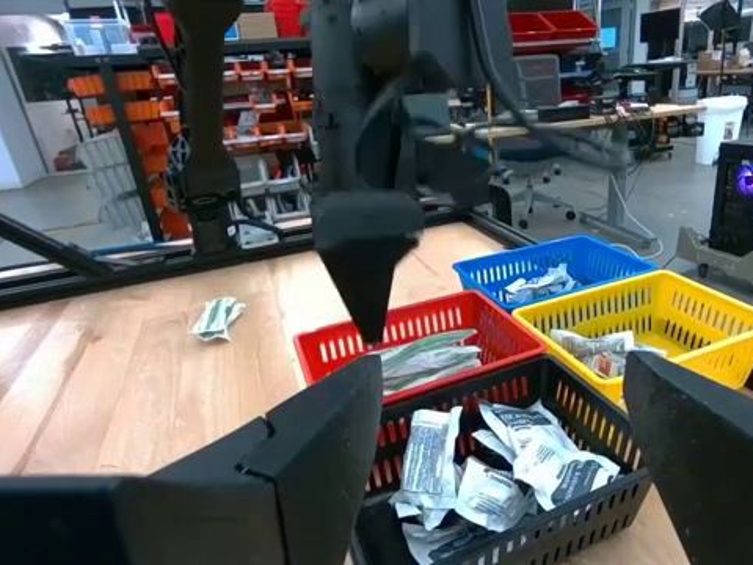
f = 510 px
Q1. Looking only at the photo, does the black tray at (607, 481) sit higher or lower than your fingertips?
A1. lower

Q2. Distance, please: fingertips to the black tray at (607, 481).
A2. 18.1 centimeters

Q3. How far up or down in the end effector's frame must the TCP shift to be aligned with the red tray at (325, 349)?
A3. down by 12.2 centimeters

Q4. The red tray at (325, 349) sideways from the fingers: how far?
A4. left by 10.6 centimeters

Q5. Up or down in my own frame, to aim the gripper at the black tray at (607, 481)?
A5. down

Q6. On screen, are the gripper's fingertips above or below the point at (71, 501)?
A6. above

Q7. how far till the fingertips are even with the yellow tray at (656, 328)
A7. 29.7 centimeters

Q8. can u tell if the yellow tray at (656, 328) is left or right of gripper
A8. right

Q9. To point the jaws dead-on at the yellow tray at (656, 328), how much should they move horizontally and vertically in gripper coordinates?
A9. right by 16.3 centimeters; down by 12.9 centimeters

